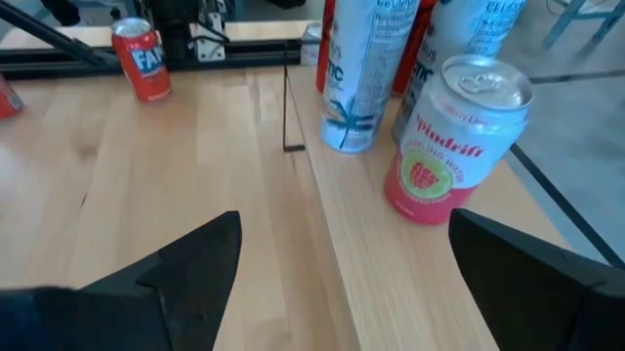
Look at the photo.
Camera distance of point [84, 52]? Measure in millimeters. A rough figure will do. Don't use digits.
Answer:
Five hundred forty-four millimetres.
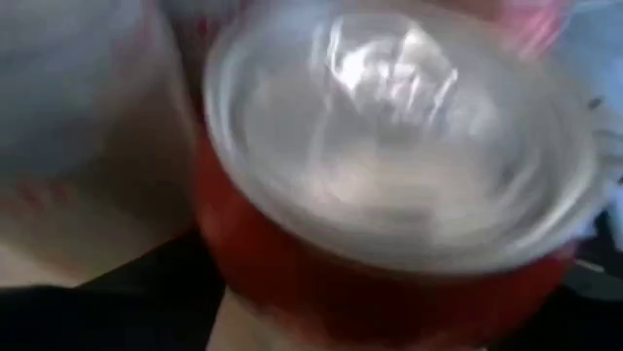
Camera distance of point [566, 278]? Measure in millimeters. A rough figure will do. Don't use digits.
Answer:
Sixty-four millimetres.
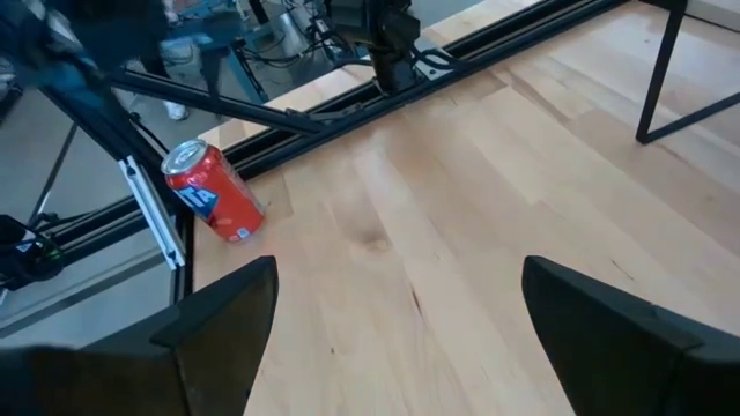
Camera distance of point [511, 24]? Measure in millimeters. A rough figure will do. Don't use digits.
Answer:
Five hundred fifty-nine millimetres.
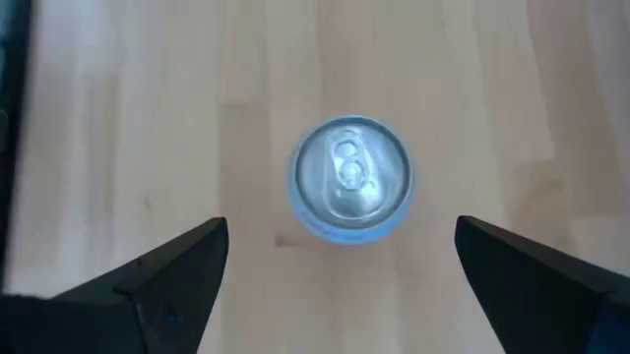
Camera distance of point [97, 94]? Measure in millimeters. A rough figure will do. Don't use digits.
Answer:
Two hundred ninety millimetres.
